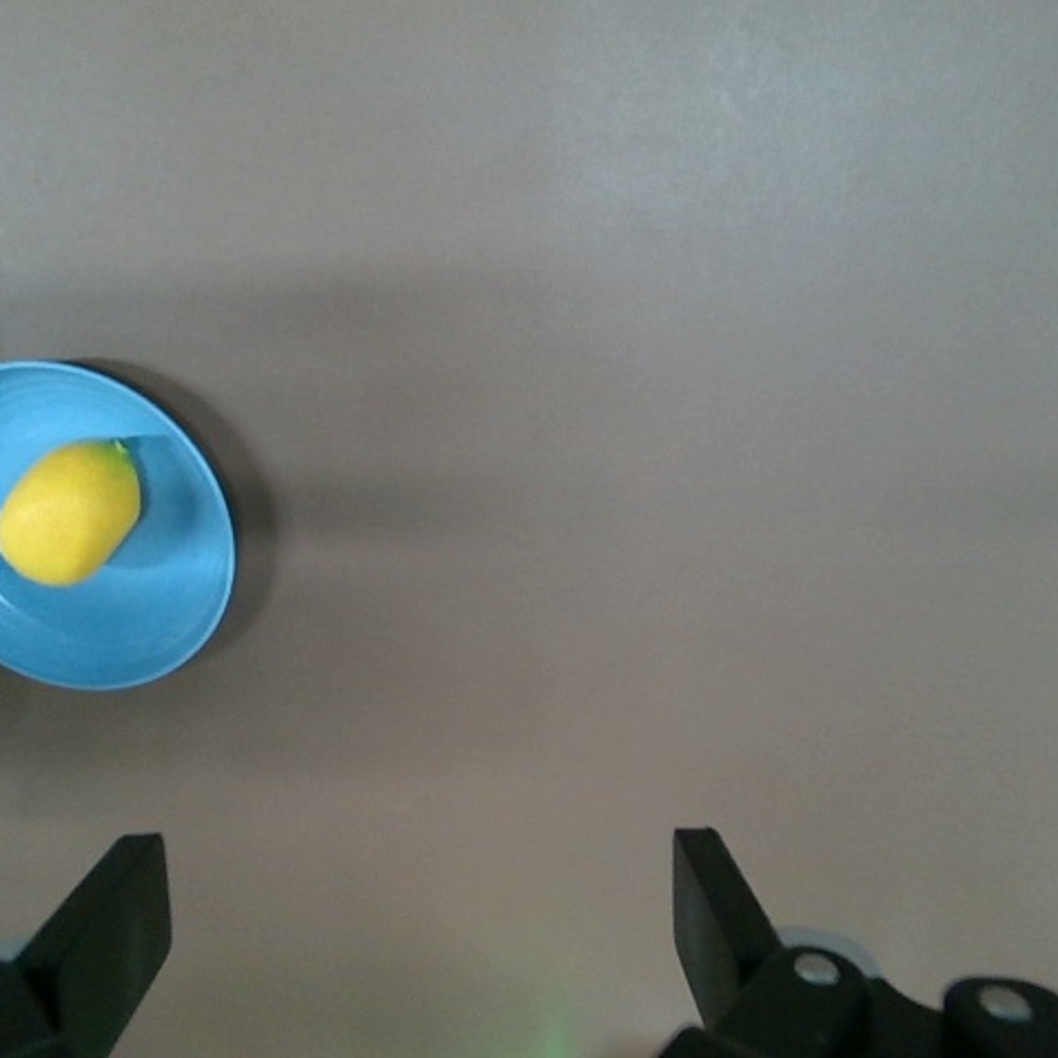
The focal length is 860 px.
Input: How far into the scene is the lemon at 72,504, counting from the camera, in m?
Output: Around 0.444 meters
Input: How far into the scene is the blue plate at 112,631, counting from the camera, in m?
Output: Around 0.523 meters
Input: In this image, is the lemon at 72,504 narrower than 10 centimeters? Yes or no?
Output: Yes
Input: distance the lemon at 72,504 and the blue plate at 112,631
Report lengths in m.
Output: Around 0.110 meters
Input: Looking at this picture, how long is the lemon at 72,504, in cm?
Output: Around 8.5 centimeters
